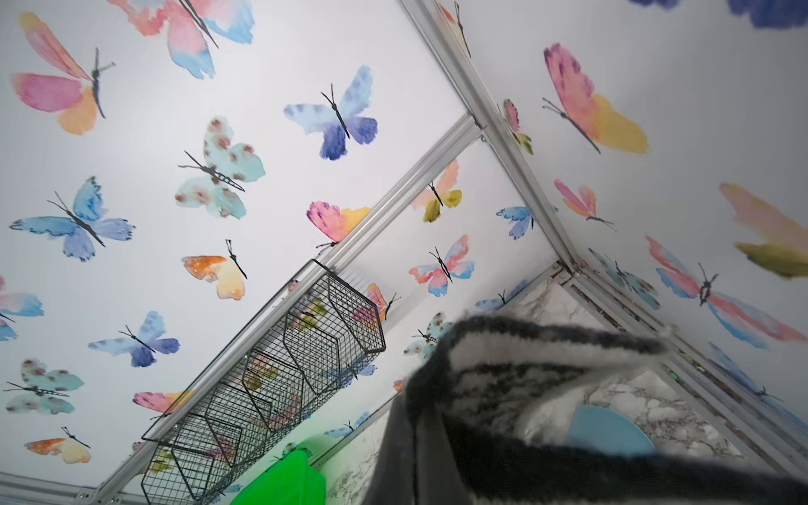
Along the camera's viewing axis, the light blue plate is four hundred forty-one millimetres out.
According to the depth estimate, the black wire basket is six hundred seven millimetres from the camera.
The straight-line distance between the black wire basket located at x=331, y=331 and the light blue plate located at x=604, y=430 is five hundred nine millimetres.
